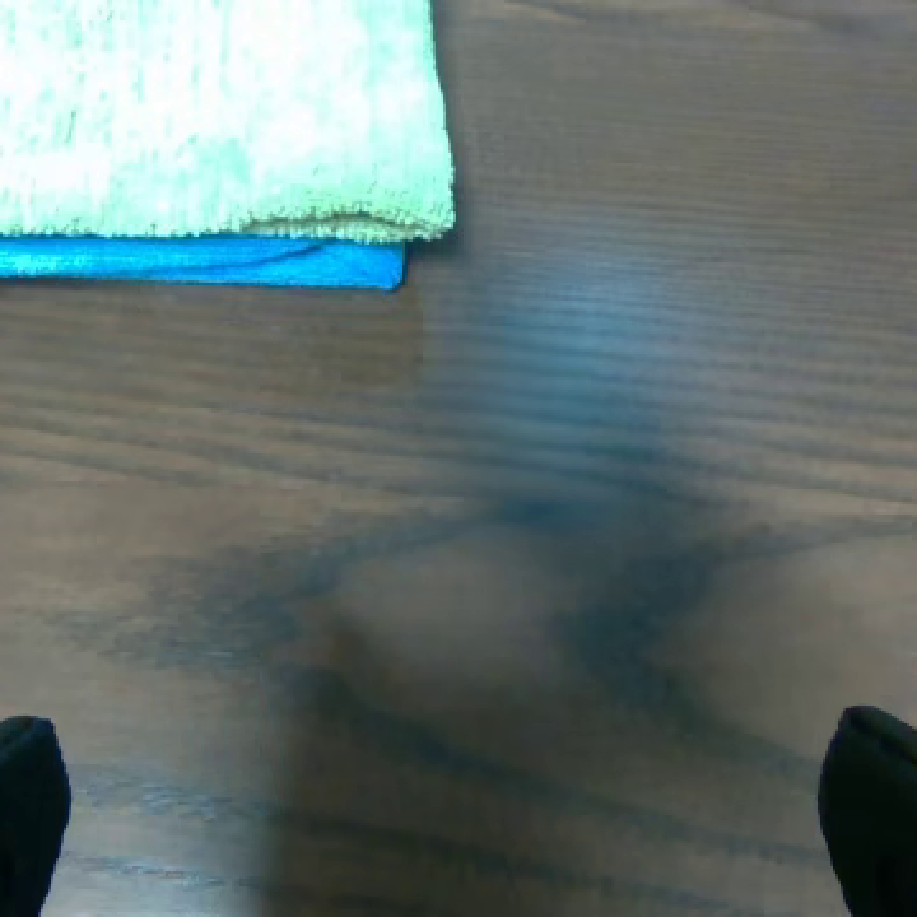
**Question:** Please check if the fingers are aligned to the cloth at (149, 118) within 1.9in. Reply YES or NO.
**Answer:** NO.

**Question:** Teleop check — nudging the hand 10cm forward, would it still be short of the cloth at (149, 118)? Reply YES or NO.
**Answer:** YES.

